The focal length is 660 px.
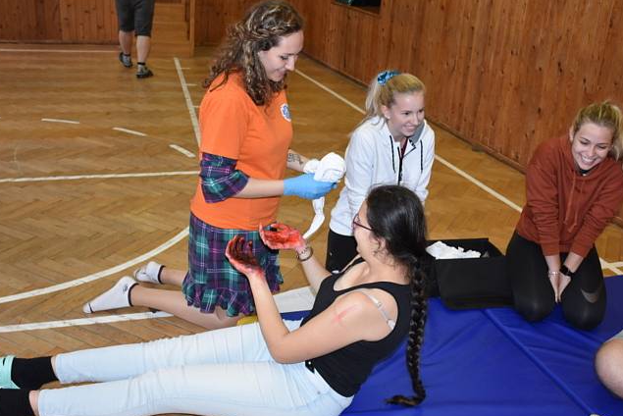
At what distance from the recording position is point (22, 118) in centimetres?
612

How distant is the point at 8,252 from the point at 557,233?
9.73 ft

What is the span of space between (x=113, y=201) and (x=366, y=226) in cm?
286

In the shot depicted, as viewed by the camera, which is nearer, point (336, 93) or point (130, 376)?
point (130, 376)

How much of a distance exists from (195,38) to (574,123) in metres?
8.07

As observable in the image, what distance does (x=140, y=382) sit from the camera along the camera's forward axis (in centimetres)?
225

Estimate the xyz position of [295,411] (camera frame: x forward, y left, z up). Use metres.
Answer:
(2.24, 0.05, -0.70)

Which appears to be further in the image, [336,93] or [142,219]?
[336,93]

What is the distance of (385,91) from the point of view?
10.1ft

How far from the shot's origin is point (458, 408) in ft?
8.36

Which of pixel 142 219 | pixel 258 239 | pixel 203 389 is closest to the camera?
pixel 203 389

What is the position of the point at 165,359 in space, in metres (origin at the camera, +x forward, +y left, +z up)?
(2.40, 0.54, -0.56)

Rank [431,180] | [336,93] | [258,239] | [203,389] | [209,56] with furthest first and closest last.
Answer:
[209,56]
[336,93]
[431,180]
[258,239]
[203,389]

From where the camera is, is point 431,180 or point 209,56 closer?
point 431,180

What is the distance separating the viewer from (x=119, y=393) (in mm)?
2242

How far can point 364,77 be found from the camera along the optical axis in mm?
8546

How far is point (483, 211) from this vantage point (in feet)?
15.7

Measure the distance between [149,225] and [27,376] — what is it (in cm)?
182

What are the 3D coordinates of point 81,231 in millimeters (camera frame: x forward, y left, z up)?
(4018, 1406, -141)

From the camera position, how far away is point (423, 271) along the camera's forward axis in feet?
6.80

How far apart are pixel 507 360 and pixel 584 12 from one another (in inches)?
129

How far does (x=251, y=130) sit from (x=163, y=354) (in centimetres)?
91

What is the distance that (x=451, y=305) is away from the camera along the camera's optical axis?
3.22 meters
